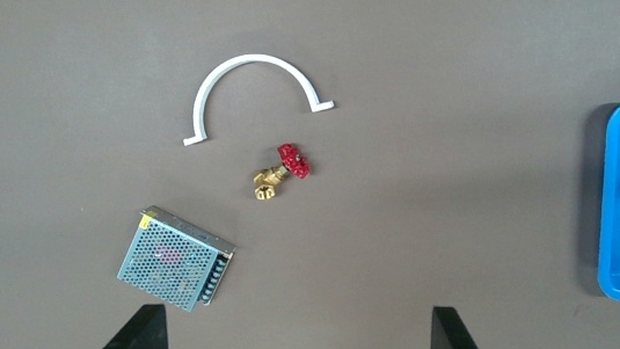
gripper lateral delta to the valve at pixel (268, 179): Left by 6.6 cm.
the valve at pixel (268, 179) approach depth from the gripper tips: 41.6 cm.
